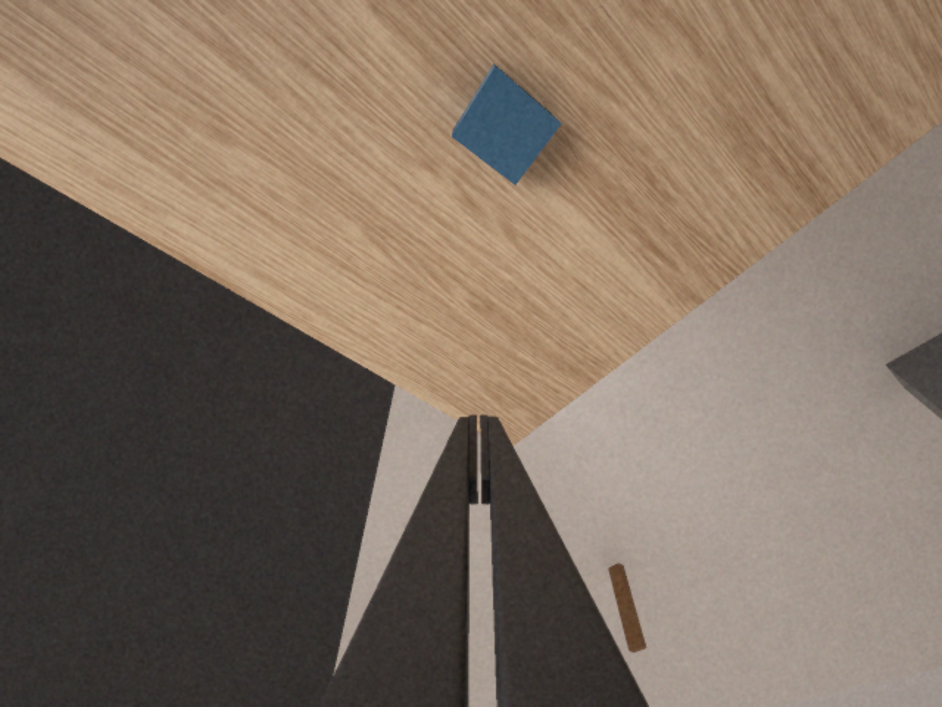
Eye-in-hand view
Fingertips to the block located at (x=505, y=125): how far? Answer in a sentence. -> From the end effector fingertips to the block located at (x=505, y=125) it is 17.8 cm.
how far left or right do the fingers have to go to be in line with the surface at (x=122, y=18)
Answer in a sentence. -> The left-right offset of the surface at (x=122, y=18) with respect to the end effector is 17.8 cm to the left.
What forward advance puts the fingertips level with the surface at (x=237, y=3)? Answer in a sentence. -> In the gripper's forward direction, the gap from the tips to the surface at (x=237, y=3) measures 19.2 cm.
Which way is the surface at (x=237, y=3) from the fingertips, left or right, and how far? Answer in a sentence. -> The lateral offset of the surface at (x=237, y=3) from the gripper fingertips is 11.8 cm to the left.
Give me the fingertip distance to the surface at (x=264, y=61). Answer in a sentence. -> From the fingertips, the distance to the surface at (x=264, y=61) comes to 23.4 cm.
